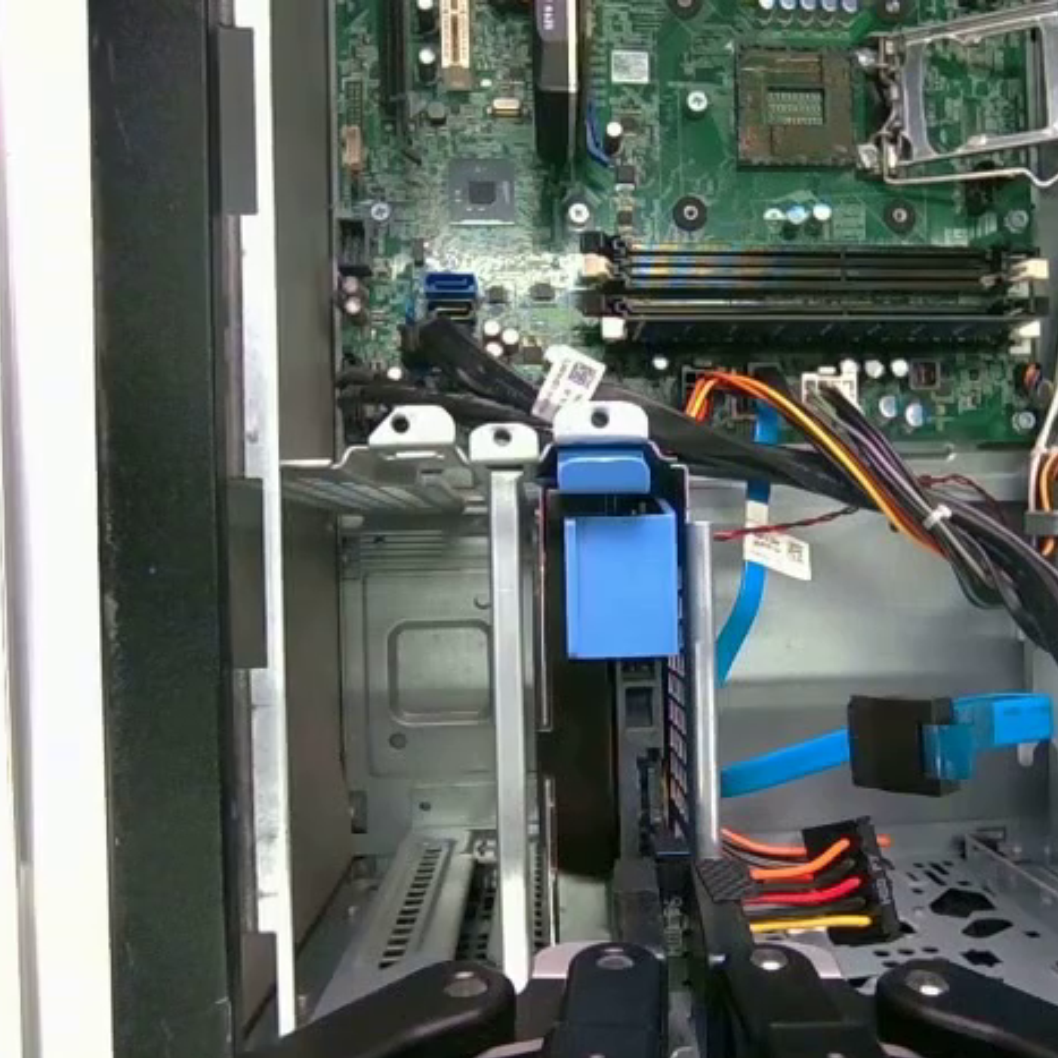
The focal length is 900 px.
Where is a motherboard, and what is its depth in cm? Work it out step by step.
Location: (635, 182)
Edge pixels: (338, 223), (1034, 223)
Size in the image = 1034 - 338 = 696 px
True size ≈ 24.5 cm
Depth = focal length · true size / size in the image = 900 · 24.5 / 696 = 31.7 cm
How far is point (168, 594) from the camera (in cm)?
14.4
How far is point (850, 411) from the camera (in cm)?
27.7
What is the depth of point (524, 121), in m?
0.307
